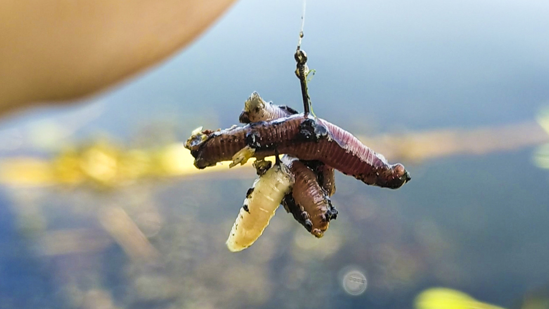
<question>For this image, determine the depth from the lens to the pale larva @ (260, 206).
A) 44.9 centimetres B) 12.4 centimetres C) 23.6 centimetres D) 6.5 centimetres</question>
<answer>D)</answer>
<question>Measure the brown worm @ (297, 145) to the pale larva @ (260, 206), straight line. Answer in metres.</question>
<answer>0.008 metres</answer>
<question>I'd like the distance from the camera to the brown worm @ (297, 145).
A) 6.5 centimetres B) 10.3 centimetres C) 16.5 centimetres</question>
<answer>A)</answer>
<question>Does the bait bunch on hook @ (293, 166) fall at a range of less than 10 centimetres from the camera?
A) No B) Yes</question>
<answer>B)</answer>
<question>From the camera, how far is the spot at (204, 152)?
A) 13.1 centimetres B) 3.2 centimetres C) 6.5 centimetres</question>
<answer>C)</answer>
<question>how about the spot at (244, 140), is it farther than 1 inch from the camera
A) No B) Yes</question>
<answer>B)</answer>
